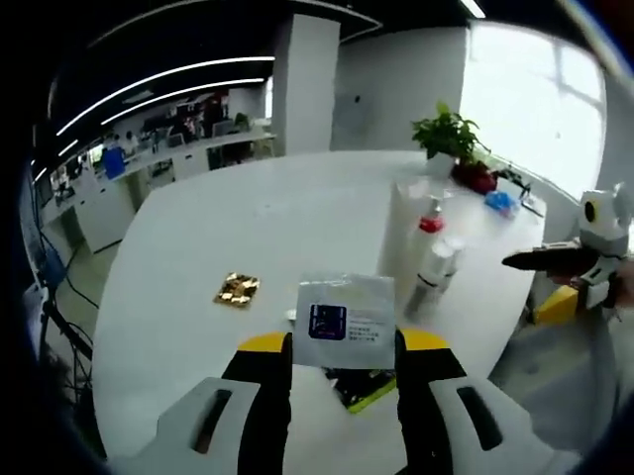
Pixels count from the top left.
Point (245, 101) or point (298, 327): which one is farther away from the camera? Point (245, 101)
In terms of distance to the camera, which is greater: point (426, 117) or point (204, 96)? Point (204, 96)
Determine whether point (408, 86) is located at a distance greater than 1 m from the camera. Yep
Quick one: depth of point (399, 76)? 2.03 m
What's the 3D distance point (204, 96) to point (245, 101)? 1.08 m
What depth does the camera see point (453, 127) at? 0.77 m
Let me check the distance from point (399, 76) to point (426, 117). 0.72 m
